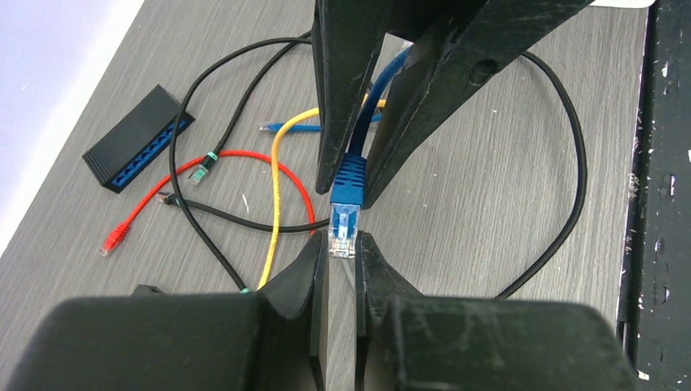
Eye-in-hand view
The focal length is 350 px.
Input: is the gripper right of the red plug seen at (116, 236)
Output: yep
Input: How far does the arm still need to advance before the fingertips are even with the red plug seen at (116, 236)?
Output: 0.155 m more.
